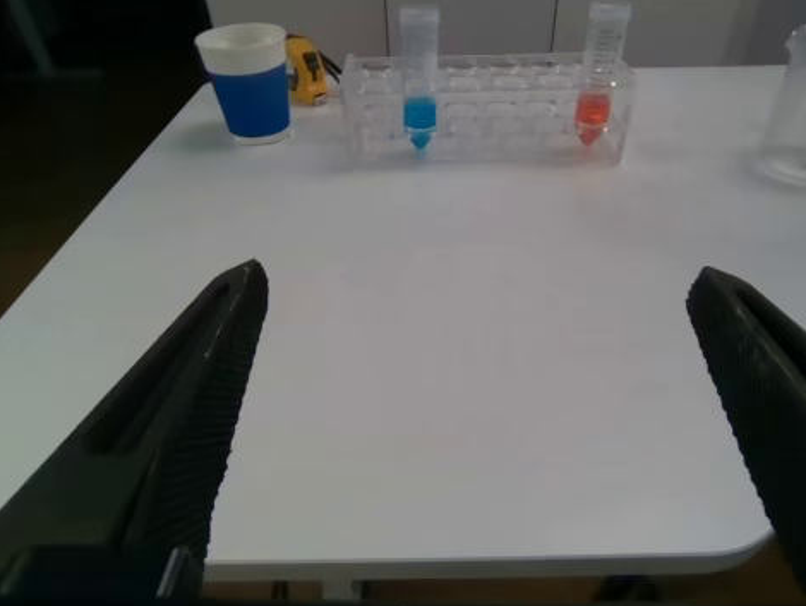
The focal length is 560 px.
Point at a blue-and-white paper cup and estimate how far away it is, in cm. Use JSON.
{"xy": [242, 52], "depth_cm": 46.3}
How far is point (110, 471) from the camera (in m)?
0.069
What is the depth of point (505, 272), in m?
0.367
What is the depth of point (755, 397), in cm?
9.2
